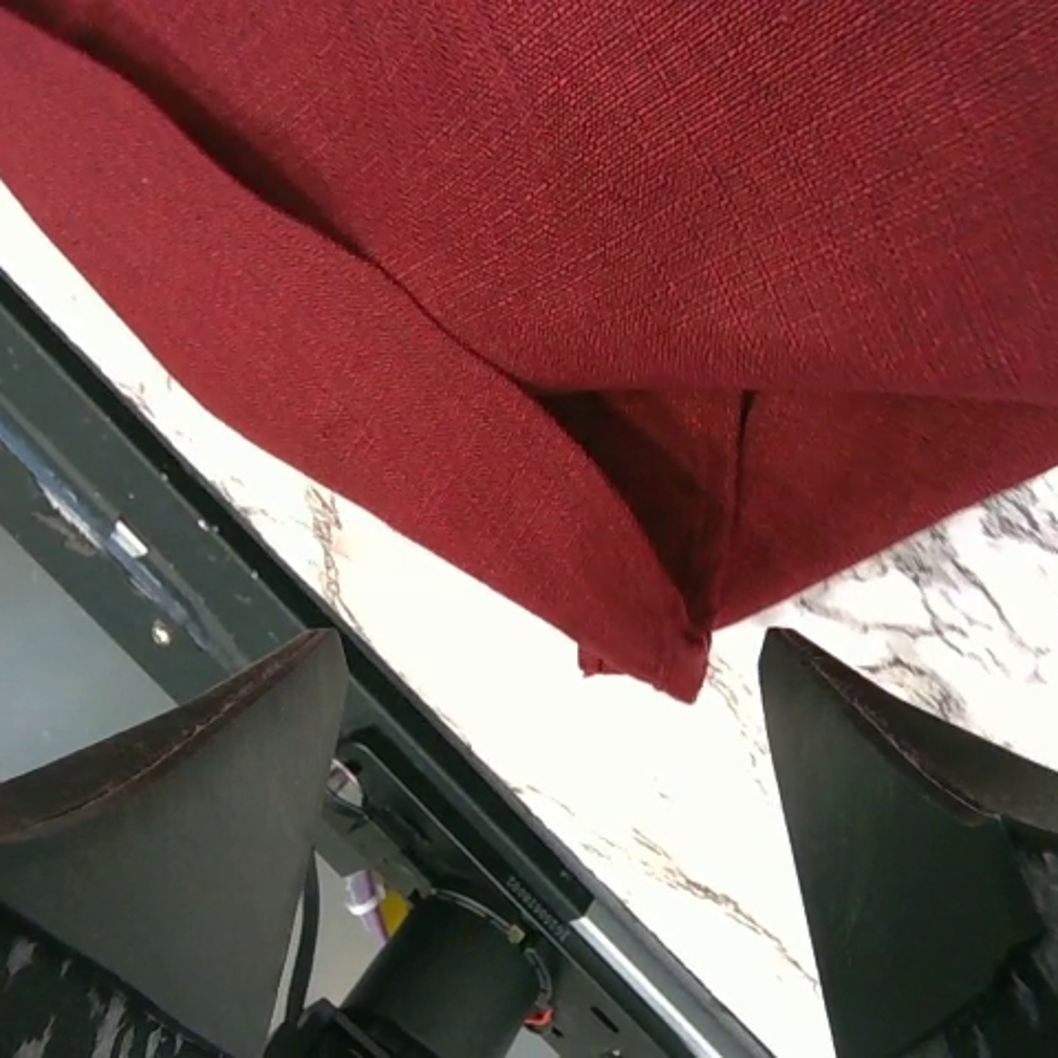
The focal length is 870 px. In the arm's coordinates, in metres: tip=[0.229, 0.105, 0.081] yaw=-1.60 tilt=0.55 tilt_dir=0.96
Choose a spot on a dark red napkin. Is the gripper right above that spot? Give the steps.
Dark red napkin: pixel (662, 303)
Where the gripper would land: (634, 542)
Offset right in the image: about 0.003 m
Offset up in the image: about 0.048 m
Image right, in the arm's axes = (cos(yaw), sin(yaw)) = (cos(-1.60), sin(-1.60)) = (-0.029, -1.000)
Image up, in the arm's axes = (-sin(yaw), cos(yaw)) = (1.000, -0.029)
Move = offset right * image right + offset up * image up = 0.003 * (-0.029, -1.000) + 0.048 * (1.000, -0.029) = (0.048, -0.004) m
New position = tip + move = (0.229, 0.105) + (0.048, -0.004) = (0.277, 0.101) m
Distance to move = sqrt(0.048^2 + (-0.004)^2) = 0.048 m
Lined up (within 0.02 m)? 0.048 >= 0.02, so no
